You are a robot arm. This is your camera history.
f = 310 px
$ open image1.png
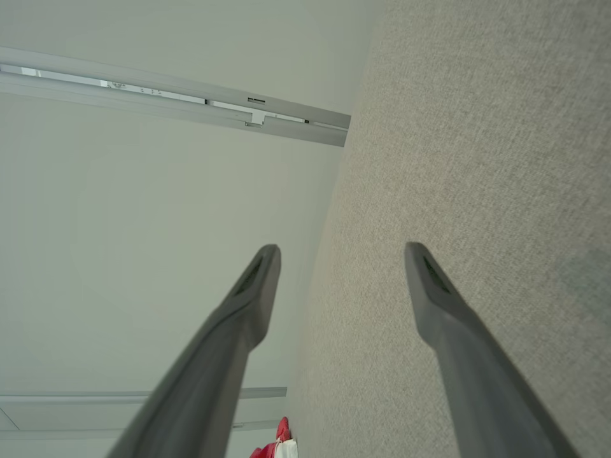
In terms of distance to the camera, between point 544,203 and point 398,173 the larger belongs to point 398,173.
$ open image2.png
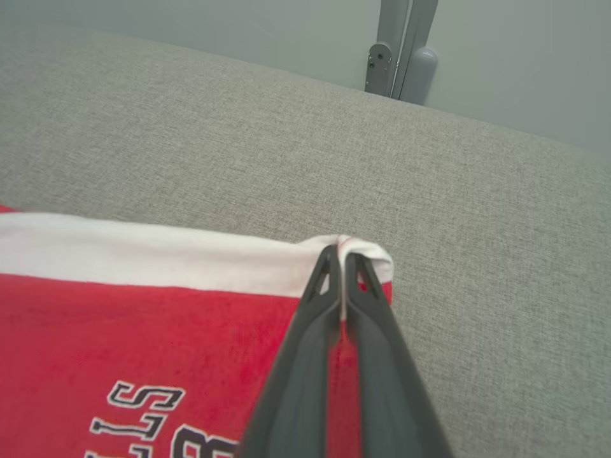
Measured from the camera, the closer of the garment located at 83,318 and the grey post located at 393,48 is the garment.
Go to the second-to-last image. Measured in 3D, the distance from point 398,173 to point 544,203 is 12.7 cm.
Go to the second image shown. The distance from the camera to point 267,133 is 22.2 cm.
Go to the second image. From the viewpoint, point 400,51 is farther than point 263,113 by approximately 23.4 cm.
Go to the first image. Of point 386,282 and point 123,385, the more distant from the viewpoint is point 123,385.
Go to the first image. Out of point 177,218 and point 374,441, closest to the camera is point 374,441.
